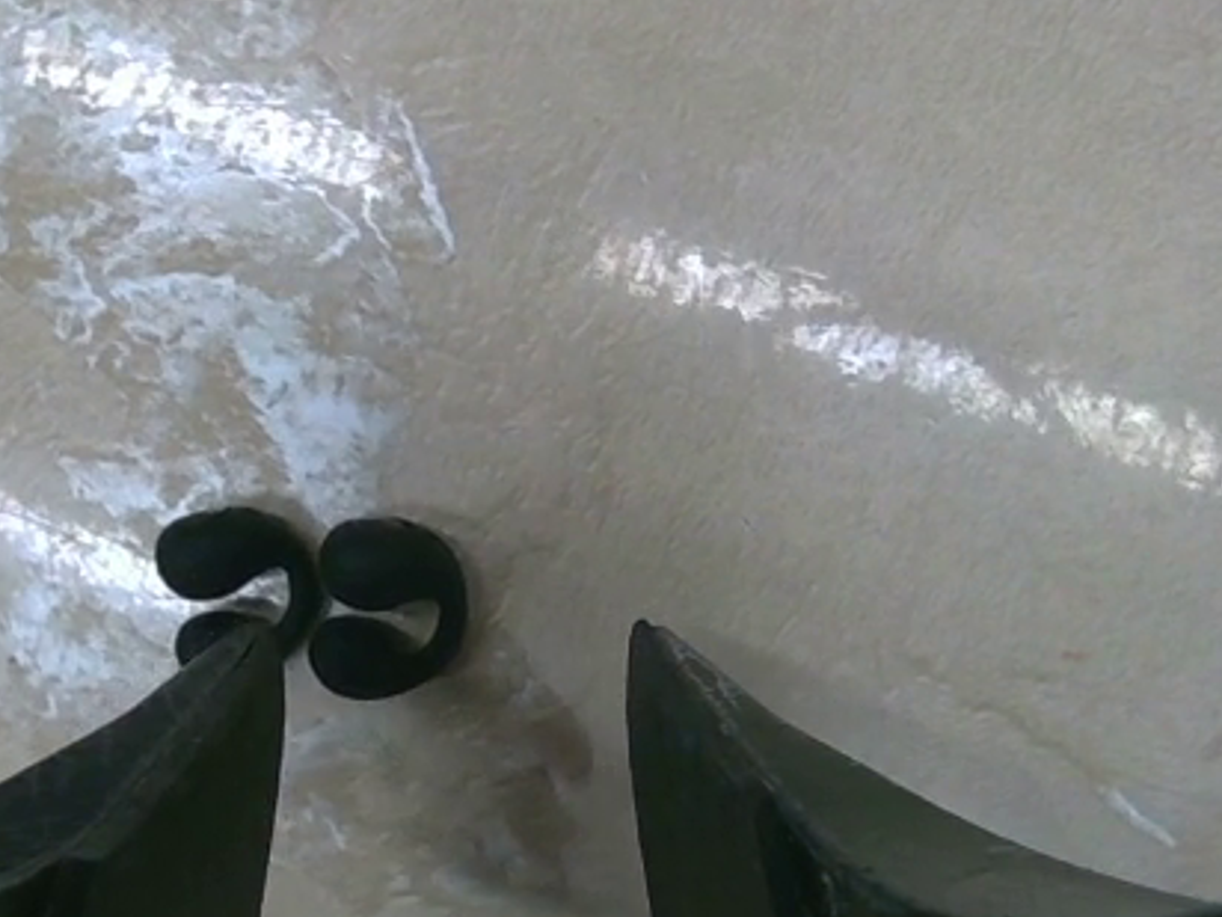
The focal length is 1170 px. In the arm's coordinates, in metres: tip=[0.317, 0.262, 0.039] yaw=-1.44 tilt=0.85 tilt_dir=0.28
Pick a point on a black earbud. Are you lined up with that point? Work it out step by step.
Black earbud: at (384, 565)
Where the gripper would land if lowered straight down: (481, 624)
Offset right in the image ~ -0.014 m
Offset up in the image ~ 0.009 m
Image right, in the arm's axes = (cos(yaw), sin(yaw)) = (cos(-1.44), sin(-1.44)) = (0.130, -0.991)
Image up, in the arm's axes = (-sin(yaw), cos(yaw)) = (0.991, 0.130)
Move = offset right * image right + offset up * image up = -0.014 * (0.130, -0.991) + 0.009 * (0.991, 0.130) = (0.007, 0.015) m
Target = tip + move = (0.317, 0.262) + (0.007, 0.015) = (0.324, 0.277) m
Distance to move = sqrt(0.007**2 + 0.015**2) = 0.017 m
Lined up (within 0.02 m)? 0.017 < 0.02, so yes
